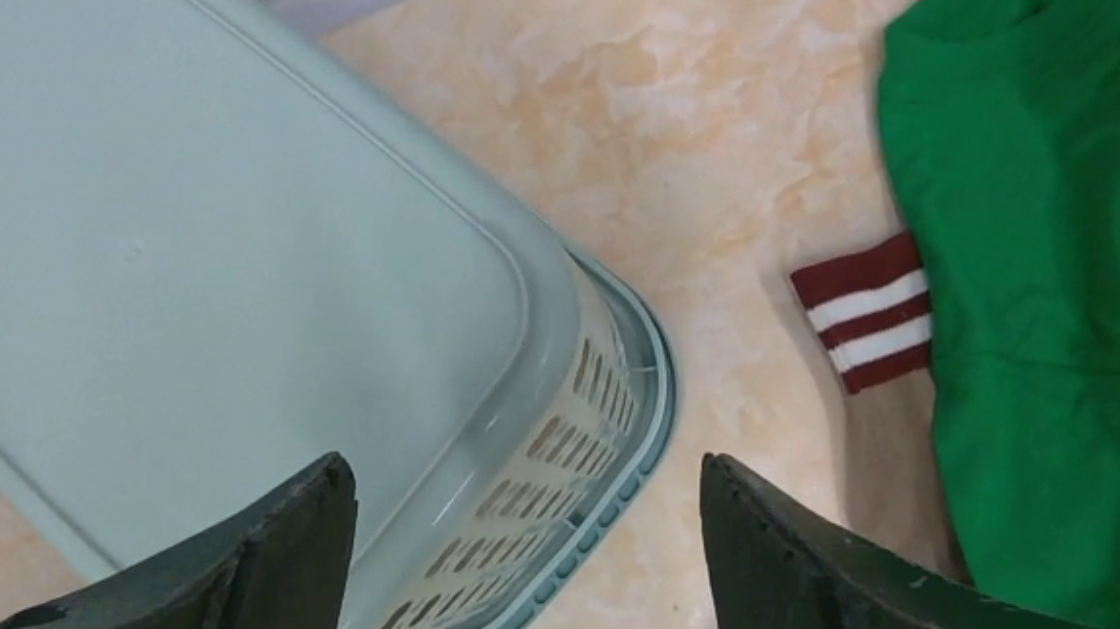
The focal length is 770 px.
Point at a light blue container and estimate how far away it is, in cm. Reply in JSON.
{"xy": [190, 268], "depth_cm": 21.1}
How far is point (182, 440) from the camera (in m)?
0.205
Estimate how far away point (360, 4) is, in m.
0.400
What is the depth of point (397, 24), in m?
0.394
